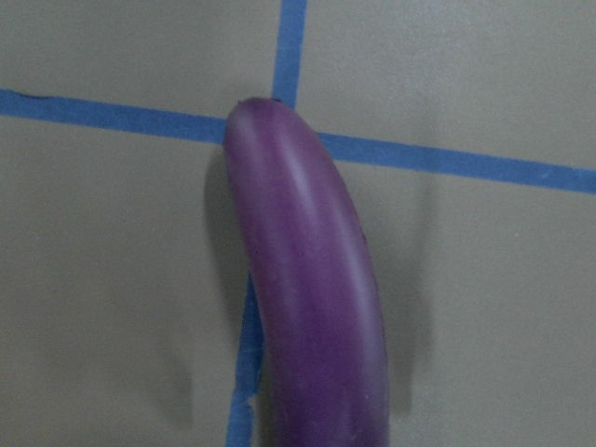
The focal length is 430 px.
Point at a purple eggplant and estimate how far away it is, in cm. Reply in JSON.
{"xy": [304, 244], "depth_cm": 13.3}
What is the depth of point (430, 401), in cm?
17.4
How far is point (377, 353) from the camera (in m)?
0.137
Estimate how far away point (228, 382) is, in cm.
17.0
